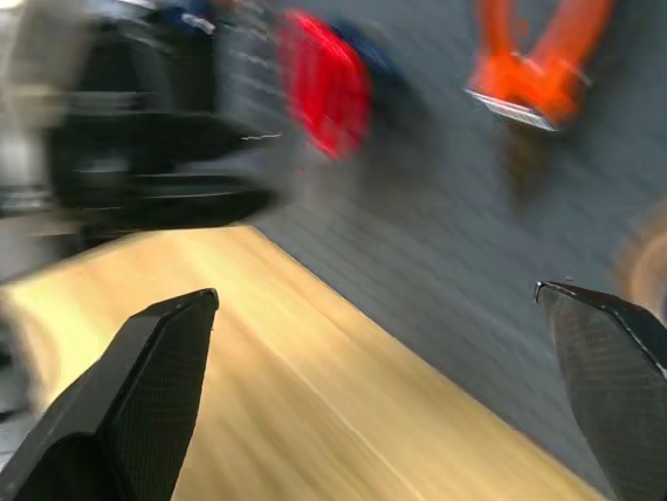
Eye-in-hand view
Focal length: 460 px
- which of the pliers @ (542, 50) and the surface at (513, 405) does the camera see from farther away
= surface at (513, 405)
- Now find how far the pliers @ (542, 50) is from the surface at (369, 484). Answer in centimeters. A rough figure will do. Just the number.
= 30
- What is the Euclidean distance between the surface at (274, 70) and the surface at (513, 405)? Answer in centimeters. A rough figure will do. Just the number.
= 36
